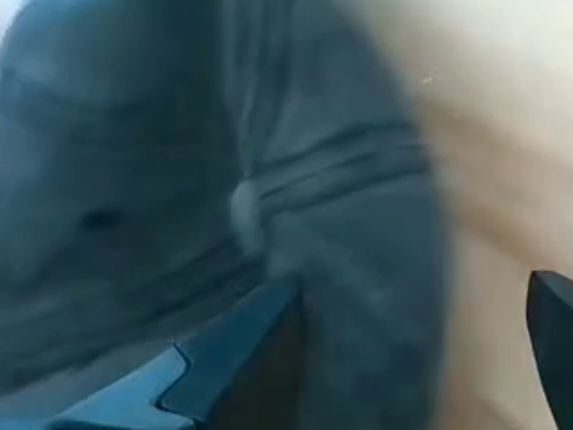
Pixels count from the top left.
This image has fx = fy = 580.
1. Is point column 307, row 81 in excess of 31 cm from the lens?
no
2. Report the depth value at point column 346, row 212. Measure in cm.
16.2 cm
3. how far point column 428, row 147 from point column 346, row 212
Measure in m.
0.029 m
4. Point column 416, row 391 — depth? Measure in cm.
15.3 cm
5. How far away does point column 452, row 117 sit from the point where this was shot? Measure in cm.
15.3 cm
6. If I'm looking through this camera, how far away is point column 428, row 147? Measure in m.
0.157 m
